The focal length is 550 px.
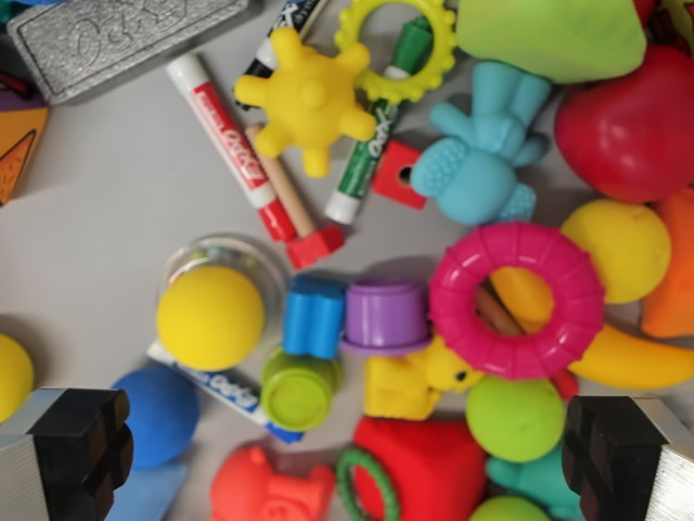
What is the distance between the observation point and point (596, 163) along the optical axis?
289mm

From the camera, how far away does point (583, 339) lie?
0.989 ft

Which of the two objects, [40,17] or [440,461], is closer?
[40,17]

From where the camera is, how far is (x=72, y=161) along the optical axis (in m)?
0.346

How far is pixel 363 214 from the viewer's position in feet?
1.158

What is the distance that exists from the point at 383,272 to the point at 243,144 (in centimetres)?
12.1

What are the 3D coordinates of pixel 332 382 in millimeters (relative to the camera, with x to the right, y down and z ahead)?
(-15, 81, 370)

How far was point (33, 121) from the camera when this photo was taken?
32.1cm

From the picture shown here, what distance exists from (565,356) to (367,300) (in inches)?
4.52

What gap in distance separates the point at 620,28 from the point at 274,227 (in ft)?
0.682

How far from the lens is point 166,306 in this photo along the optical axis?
31.7 cm

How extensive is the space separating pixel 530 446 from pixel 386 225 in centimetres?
16.4

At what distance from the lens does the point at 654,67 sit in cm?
27.6

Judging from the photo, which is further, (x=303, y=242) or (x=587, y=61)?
(x=303, y=242)

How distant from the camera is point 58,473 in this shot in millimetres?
93

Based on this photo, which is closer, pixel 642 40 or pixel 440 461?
pixel 642 40

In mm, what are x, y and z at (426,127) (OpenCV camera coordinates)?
(44, -82, 335)

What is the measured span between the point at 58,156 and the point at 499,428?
1.057 ft

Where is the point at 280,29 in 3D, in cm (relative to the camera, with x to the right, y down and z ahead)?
(-3.8, -11.7, 27.8)

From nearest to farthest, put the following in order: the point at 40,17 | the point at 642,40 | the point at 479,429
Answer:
the point at 642,40 → the point at 40,17 → the point at 479,429

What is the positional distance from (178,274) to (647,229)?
0.280m

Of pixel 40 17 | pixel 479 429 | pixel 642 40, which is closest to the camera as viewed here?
pixel 642 40

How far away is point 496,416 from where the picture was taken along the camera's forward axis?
13.51 inches
